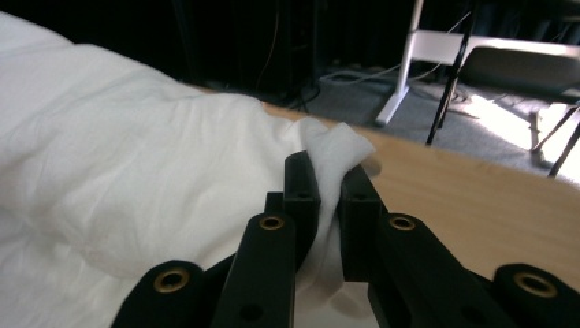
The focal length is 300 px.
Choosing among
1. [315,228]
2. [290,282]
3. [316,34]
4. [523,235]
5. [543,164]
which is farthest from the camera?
[316,34]

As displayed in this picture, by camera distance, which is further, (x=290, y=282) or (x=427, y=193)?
(x=427, y=193)

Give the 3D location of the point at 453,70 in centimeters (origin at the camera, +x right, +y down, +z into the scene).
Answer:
(62.8, -35.8, 113.2)

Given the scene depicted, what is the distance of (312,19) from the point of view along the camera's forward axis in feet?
5.336

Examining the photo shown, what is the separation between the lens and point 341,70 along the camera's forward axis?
2145 mm

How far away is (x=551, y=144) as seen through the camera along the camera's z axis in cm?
140.8

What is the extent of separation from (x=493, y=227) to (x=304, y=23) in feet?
5.226

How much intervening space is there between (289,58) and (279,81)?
0.475ft

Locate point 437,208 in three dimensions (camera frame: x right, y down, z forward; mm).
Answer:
(167, 51, 334)

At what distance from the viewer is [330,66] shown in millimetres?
2163

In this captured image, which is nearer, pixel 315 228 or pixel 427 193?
pixel 315 228

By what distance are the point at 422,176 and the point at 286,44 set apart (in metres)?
1.315

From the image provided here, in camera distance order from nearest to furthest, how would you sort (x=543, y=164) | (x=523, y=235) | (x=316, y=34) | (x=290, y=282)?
(x=290, y=282) → (x=523, y=235) → (x=543, y=164) → (x=316, y=34)

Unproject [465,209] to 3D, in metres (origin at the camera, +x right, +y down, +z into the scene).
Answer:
(0.198, 0.052, 0.332)

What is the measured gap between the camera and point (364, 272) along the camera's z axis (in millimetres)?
78

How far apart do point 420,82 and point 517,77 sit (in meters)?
1.032

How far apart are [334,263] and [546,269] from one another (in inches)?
11.99

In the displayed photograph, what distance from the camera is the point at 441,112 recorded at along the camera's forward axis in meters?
1.179

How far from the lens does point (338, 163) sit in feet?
0.314

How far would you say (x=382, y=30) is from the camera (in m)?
1.922

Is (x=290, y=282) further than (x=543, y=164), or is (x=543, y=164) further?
(x=543, y=164)

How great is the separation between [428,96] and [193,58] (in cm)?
140.6

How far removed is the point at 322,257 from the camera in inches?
3.17
